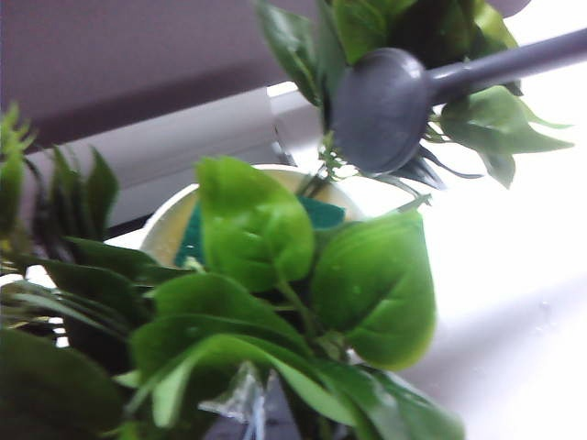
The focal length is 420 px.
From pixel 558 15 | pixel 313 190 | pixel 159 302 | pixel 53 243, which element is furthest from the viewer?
pixel 558 15

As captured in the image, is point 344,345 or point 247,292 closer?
point 247,292

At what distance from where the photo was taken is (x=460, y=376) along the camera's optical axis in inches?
13.42

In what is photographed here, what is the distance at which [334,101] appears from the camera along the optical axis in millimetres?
239

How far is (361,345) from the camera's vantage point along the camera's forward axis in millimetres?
150

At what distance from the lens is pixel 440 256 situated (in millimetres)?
407

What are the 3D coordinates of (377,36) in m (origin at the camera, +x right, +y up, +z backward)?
(0.038, 0.091, -0.207)

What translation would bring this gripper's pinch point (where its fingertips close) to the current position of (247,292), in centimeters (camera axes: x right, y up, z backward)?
(-0.7, 1.7, -2.7)

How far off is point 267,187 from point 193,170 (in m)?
0.375

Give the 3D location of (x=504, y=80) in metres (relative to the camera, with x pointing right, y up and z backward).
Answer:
(0.100, 0.069, -0.206)

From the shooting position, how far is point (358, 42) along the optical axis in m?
0.208

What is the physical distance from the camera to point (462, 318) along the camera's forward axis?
36.9 centimetres

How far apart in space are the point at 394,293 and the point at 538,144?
0.399ft

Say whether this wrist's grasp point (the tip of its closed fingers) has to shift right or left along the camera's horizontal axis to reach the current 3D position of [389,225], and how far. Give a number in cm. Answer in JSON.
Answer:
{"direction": "right", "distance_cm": 4.0}

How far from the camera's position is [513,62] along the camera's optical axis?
20.2 centimetres

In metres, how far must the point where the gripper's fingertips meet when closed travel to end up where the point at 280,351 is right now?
0.021

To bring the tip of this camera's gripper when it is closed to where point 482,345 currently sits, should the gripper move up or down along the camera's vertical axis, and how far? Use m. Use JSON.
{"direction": "down", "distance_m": 0.067}

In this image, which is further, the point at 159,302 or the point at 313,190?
the point at 313,190

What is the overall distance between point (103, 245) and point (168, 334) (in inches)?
2.90

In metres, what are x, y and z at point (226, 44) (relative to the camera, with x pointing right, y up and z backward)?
(-0.080, 0.189, -0.447)

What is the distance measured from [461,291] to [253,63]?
0.331 metres

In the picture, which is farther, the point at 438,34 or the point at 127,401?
the point at 438,34

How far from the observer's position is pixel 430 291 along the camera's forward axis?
144mm

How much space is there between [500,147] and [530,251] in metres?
0.233

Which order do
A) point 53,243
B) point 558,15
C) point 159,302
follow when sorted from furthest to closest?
point 558,15 → point 53,243 → point 159,302

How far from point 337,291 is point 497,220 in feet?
1.113

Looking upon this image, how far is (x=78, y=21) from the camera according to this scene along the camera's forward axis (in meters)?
0.377
